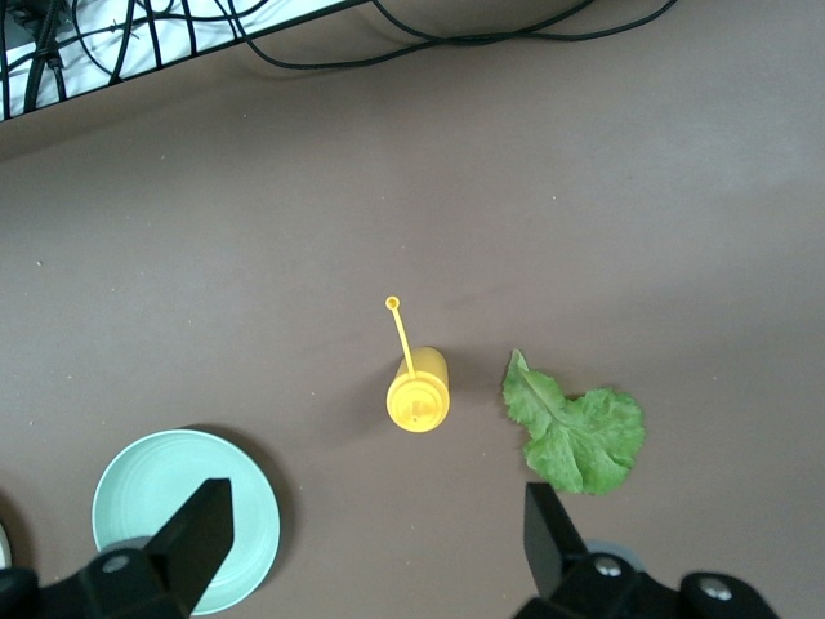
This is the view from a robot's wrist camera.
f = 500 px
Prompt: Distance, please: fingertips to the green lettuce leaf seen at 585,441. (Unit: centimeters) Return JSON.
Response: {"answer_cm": 38.9}

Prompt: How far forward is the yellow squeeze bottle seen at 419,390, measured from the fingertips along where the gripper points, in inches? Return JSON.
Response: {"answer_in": 7.8}

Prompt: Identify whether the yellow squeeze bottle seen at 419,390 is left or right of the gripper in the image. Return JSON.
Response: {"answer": "right"}

